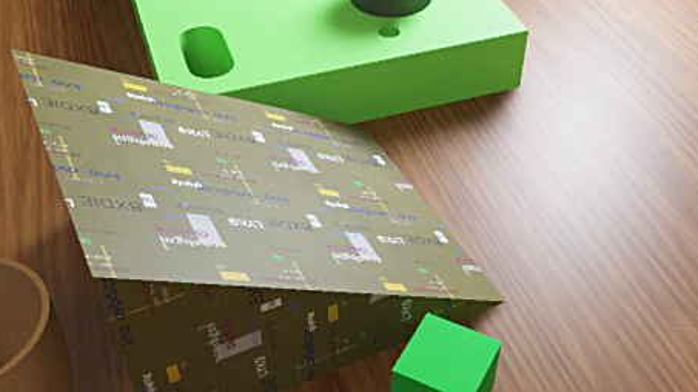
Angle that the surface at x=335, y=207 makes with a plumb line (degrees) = 59
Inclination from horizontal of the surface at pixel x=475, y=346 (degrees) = 0
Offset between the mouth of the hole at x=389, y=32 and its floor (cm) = 0.5
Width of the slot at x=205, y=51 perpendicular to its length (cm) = 2.3
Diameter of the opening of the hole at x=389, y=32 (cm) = 1.1
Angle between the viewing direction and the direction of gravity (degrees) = 48
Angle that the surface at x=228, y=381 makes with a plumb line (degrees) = 0
